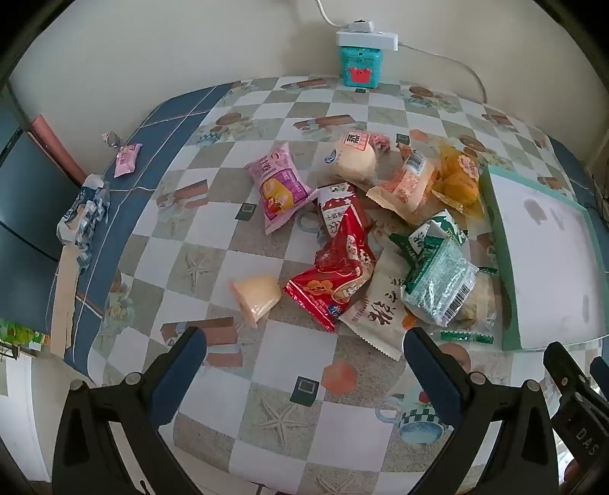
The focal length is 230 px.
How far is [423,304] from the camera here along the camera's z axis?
6.10 inches

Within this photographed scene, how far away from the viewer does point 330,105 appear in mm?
335

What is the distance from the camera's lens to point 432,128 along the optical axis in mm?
288

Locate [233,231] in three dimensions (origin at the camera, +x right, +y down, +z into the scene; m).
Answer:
(-0.078, -0.034, 0.254)

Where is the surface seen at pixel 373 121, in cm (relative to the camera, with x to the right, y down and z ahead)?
(11.0, -21.8, 30.4)

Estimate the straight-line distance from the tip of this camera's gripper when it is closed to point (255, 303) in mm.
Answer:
67

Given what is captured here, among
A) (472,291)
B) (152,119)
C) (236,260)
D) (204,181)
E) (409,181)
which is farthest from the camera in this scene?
(152,119)

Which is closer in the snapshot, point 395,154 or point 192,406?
point 192,406

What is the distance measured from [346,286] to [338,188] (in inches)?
4.49

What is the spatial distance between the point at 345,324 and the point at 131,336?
248mm

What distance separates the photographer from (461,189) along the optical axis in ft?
0.648

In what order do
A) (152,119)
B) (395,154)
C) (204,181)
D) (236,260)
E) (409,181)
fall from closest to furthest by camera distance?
(409,181) → (236,260) → (395,154) → (204,181) → (152,119)

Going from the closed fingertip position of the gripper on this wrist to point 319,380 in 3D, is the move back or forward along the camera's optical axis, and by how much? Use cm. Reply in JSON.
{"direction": "forward", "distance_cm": 5.0}

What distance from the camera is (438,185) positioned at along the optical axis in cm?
21.8

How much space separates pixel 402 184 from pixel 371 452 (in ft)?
0.816

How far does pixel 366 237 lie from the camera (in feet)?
0.725

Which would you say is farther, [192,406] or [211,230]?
[211,230]

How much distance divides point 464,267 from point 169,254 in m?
0.309

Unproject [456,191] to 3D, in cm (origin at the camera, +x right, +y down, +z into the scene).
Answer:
(16.4, -7.5, 20.3)

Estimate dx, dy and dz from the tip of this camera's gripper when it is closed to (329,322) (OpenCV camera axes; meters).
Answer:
(0.023, 0.017, 0.063)

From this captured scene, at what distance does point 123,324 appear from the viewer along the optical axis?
0.224m

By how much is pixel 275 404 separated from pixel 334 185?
21.7cm

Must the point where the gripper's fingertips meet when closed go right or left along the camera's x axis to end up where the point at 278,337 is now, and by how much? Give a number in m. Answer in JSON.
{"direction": "left", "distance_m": 0.022}

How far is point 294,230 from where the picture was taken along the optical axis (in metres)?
0.243

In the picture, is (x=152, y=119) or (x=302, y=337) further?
(x=152, y=119)

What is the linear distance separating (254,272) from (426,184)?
0.659 feet

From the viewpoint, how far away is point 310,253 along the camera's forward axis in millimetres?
230
